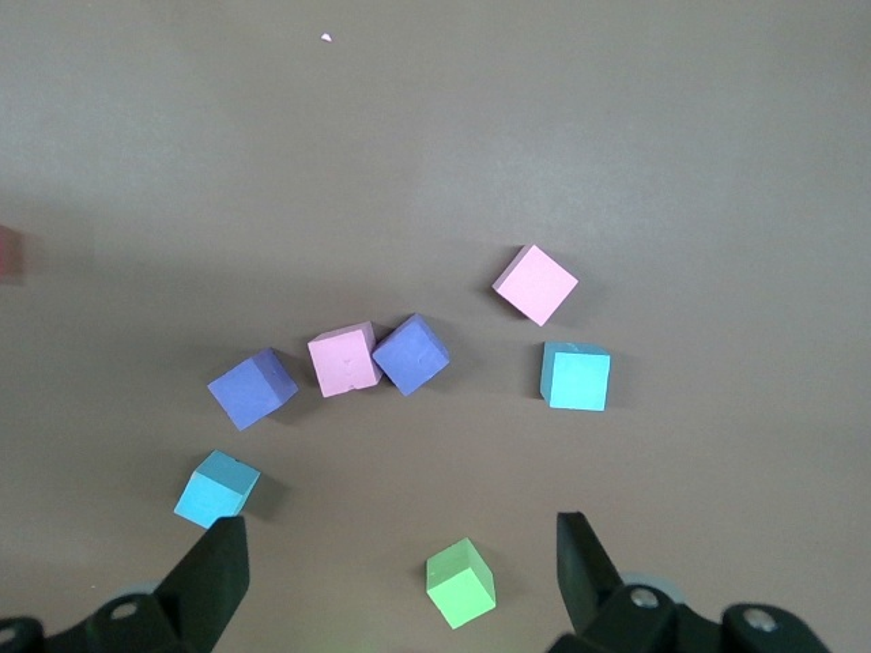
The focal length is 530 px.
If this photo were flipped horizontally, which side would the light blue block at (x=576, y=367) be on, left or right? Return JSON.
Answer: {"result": "left"}
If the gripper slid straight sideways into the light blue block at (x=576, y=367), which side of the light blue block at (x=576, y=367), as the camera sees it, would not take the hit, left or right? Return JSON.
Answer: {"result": "right"}
